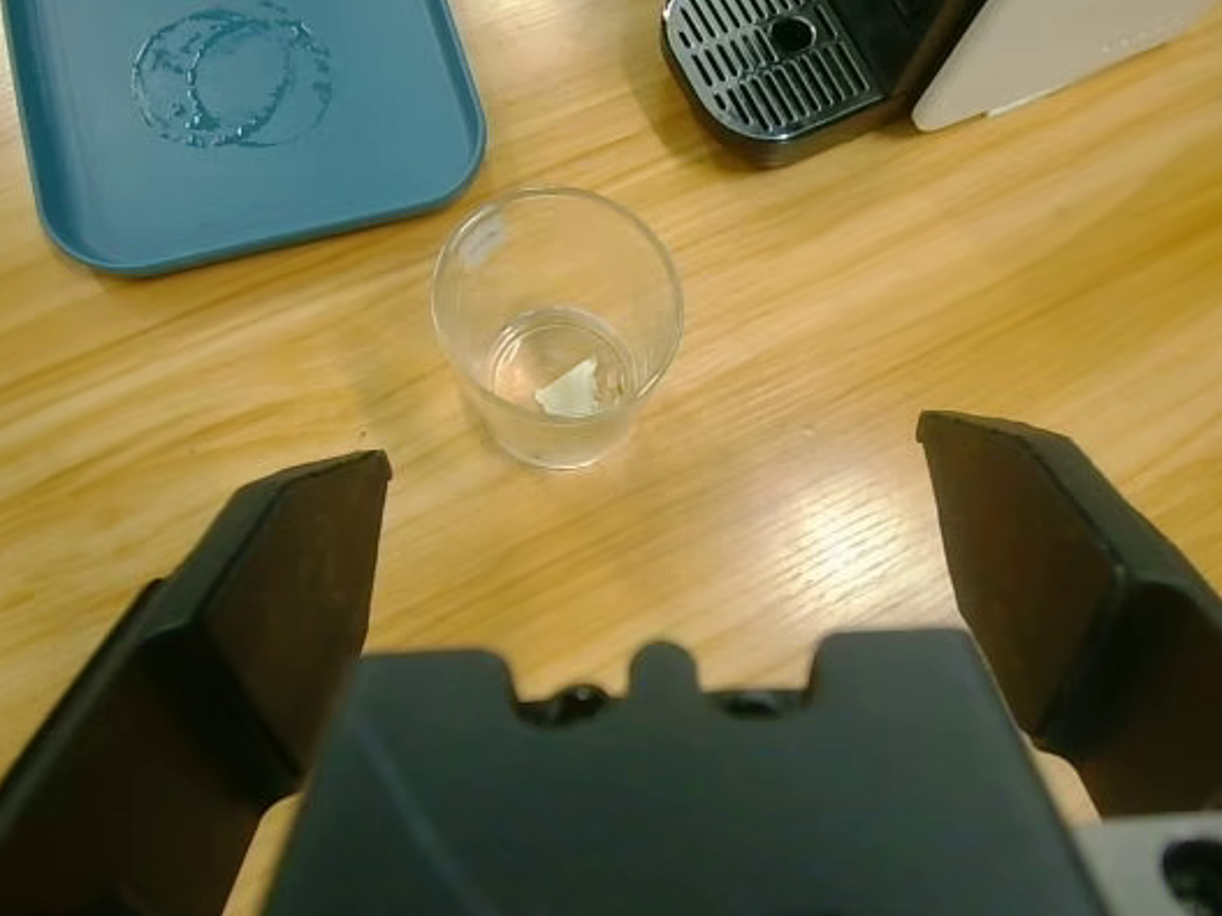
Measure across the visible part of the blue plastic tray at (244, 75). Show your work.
Actual size ≈ 17.1 cm
Edges: (18, 97), (451, 25)
Size in pixels = sqrt((451 - 18)^2 + (97 - 25)^2) = 439 px
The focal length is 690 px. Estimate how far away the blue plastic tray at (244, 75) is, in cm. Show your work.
Distance = focal length * actual size / size in pixels = 690 * 17.1 / 439 = 26.9 cm
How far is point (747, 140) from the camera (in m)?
0.281
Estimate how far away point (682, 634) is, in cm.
26.9
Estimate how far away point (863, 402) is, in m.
0.293
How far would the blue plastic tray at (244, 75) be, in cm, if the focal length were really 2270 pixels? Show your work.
Distance = focal length * actual size / size in pixels = 2270 * 17.1 / 439 = 88.4 cm
